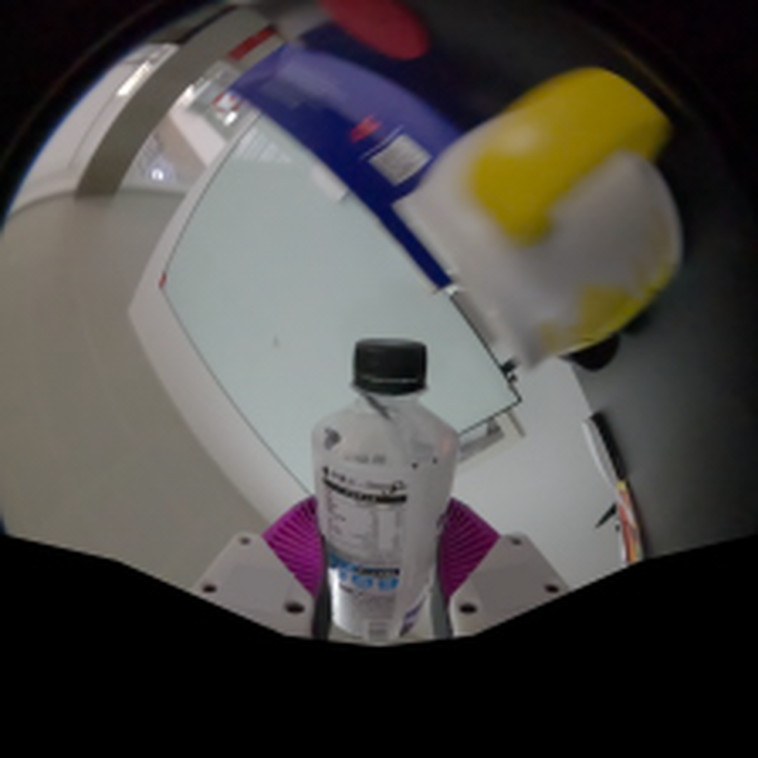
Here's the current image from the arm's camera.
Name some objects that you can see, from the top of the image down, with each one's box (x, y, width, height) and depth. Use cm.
- whiteboard: [166, 115, 352, 376]; 81.2 cm
- red object: [352, 115, 27, 27]; 18.3 cm

